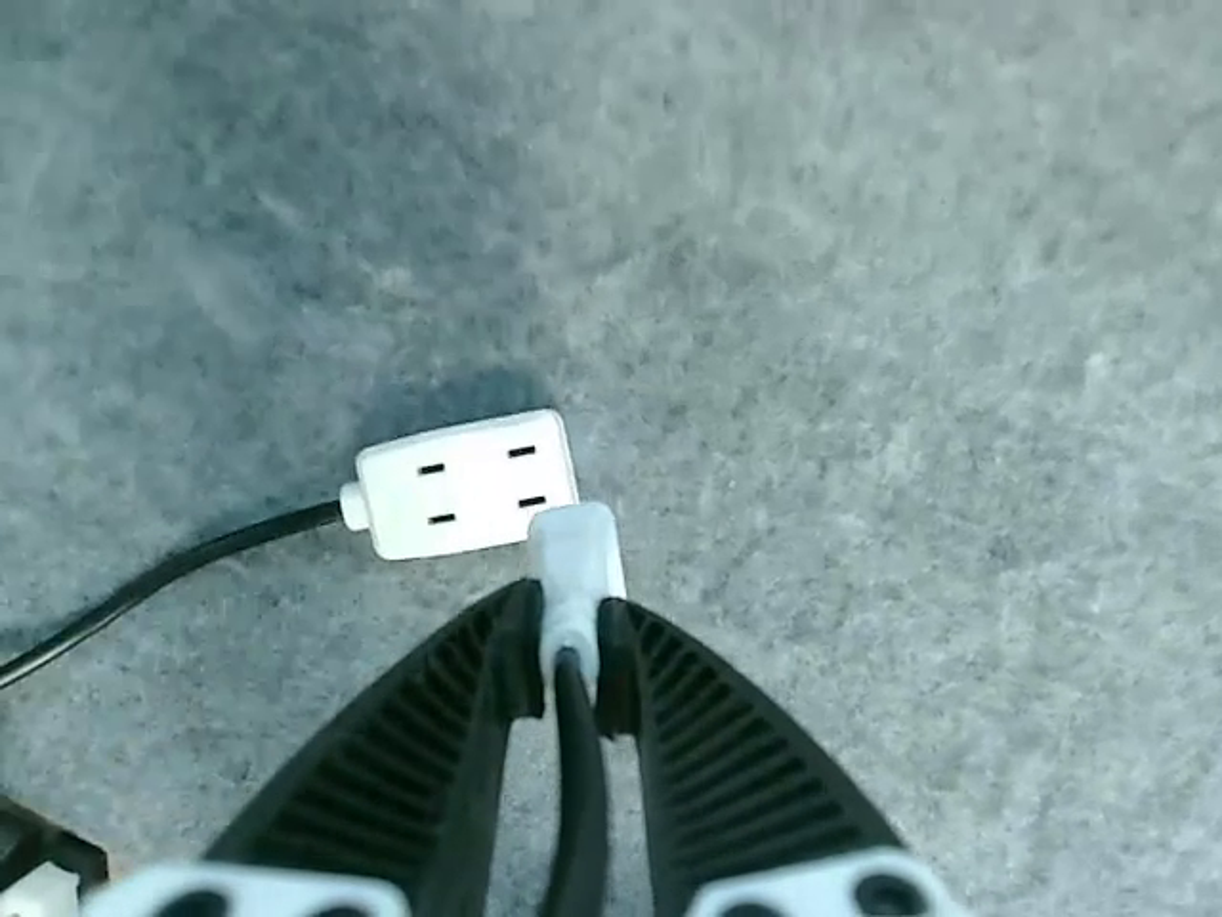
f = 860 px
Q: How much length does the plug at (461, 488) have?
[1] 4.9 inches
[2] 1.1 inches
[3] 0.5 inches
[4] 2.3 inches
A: 4
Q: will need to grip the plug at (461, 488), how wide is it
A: 1.2 inches
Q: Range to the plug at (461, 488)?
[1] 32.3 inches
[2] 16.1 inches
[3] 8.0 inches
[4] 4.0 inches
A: 3
